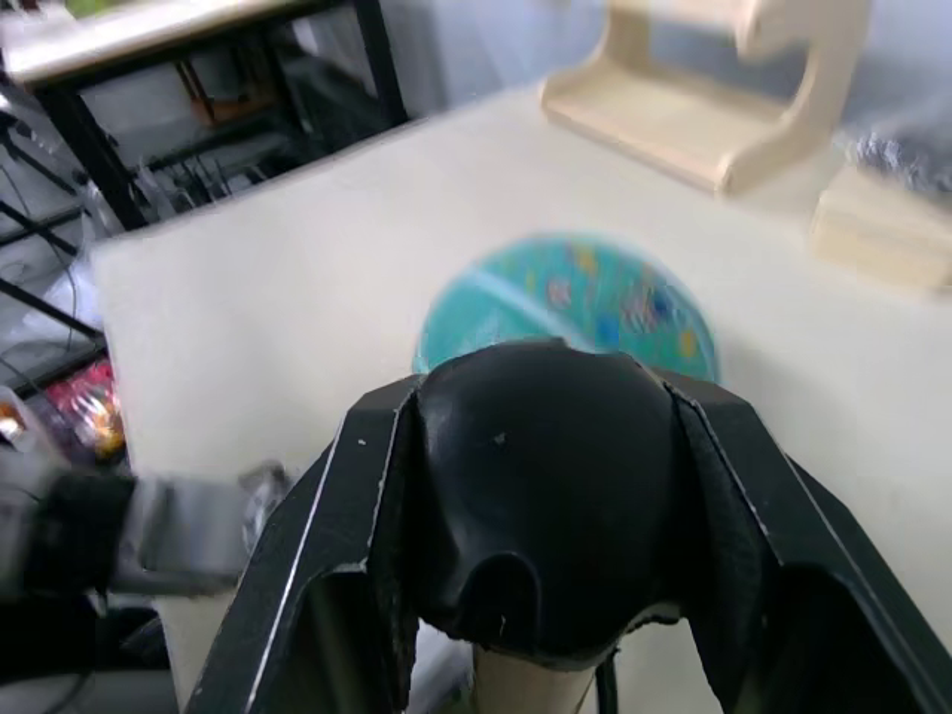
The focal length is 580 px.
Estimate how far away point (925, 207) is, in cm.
47.7
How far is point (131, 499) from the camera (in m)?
0.300
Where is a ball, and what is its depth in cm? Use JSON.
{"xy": [565, 307], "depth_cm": 29.1}
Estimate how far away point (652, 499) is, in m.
0.066
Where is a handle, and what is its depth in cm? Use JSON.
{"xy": [524, 687], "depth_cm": 6.7}
